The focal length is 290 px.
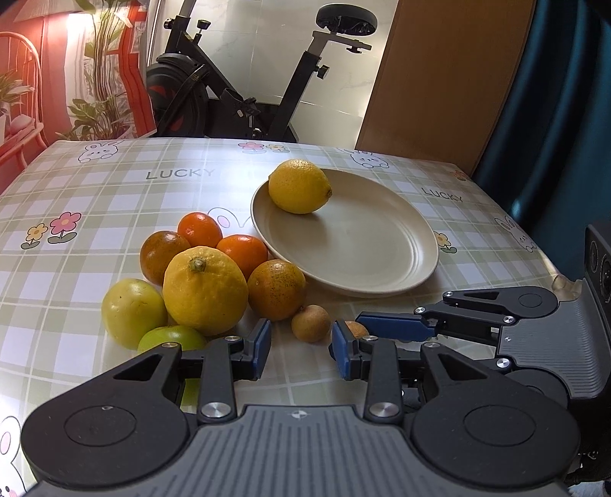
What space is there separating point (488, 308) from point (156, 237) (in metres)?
0.235

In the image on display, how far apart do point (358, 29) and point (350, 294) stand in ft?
2.958

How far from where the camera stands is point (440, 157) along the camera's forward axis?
24.17 inches

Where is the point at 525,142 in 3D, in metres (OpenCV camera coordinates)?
(0.502, -0.259, 0.449)

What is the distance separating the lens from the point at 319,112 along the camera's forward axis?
115.8cm

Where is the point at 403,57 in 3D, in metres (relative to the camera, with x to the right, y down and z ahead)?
(0.226, -0.445, 0.487)

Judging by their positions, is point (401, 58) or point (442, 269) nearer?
point (442, 269)

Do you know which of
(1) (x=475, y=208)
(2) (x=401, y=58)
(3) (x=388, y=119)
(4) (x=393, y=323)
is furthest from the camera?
(3) (x=388, y=119)

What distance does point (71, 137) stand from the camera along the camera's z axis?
638mm

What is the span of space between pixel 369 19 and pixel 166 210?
2.687ft

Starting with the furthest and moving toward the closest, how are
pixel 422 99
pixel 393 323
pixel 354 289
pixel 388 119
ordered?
pixel 388 119
pixel 422 99
pixel 354 289
pixel 393 323

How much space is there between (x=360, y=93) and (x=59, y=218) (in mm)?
1185

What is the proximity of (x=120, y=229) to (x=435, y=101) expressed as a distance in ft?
2.147

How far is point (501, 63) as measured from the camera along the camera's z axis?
0.405m

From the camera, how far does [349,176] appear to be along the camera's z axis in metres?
0.340

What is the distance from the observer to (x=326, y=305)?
0.225 meters

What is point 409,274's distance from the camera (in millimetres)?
256

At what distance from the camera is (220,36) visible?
998mm

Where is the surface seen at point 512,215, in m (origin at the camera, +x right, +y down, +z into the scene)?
(0.492, -0.102, 0.524)

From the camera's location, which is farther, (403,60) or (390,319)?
(403,60)

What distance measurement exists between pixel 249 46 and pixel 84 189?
115.6 cm

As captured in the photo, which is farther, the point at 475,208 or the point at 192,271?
the point at 475,208

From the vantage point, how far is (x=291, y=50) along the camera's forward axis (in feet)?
3.295
